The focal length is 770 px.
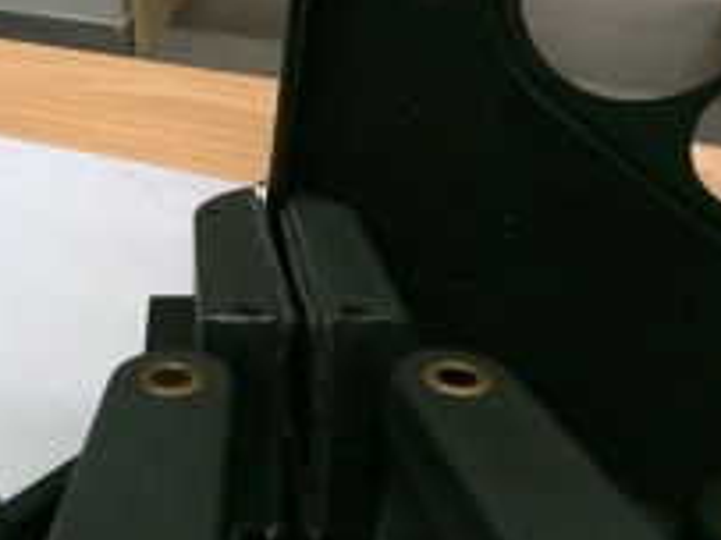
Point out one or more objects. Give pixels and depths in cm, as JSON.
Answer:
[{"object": "case", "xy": [520, 193], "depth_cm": 13.1}]

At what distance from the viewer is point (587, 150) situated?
0.421 ft

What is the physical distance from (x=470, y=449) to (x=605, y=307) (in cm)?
7.7

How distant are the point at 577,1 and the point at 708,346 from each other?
1.761m

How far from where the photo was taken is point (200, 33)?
1.525 m

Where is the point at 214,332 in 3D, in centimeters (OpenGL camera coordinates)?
(-1.6, -0.7, -8.2)

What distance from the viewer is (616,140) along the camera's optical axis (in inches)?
5.08

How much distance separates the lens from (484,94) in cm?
12.3

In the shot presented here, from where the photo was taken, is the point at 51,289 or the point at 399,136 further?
the point at 51,289

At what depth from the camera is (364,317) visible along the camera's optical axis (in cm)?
8.4

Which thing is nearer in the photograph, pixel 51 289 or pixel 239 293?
pixel 239 293

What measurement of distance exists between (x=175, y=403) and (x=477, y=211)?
75mm

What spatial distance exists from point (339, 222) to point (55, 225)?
0.152 meters

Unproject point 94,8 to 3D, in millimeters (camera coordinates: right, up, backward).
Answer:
(-498, 492, -1359)

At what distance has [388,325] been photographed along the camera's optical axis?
0.276ft

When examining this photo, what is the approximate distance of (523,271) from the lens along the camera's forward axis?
0.135 m

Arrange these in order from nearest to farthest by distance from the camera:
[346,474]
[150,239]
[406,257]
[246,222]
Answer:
[346,474] → [246,222] → [406,257] → [150,239]

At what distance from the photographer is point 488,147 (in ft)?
0.417
